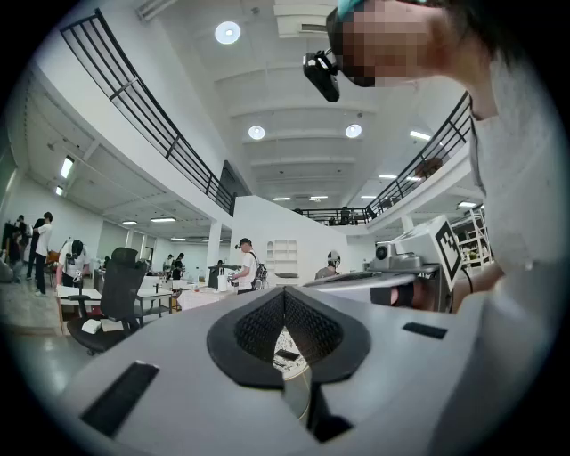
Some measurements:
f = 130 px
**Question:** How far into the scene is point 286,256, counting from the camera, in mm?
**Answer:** Looks like 3989 mm.

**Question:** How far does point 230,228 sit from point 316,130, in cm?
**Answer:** About 469.4 cm apart.

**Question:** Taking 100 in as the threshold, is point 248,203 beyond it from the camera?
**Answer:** yes

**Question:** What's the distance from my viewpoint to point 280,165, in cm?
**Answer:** About 591.7 cm from the camera.

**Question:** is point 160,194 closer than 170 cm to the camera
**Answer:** no

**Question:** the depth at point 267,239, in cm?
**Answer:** Close to 415.7 cm.

